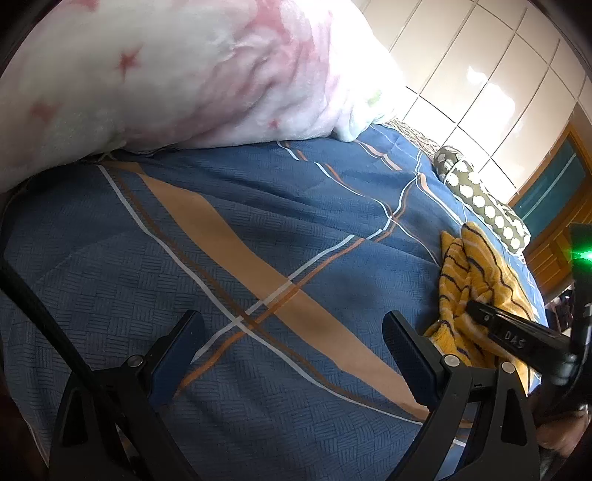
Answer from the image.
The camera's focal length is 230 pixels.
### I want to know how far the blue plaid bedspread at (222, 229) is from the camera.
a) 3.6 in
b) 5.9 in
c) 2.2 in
b

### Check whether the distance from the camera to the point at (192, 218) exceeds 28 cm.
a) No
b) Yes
a

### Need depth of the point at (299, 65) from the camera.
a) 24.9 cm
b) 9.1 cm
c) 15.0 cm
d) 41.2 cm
c

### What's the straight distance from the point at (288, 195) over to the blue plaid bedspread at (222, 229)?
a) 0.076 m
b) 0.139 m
a

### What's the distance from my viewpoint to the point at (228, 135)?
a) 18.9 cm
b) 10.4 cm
a

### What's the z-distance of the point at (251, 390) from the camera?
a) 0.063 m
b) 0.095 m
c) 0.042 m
b

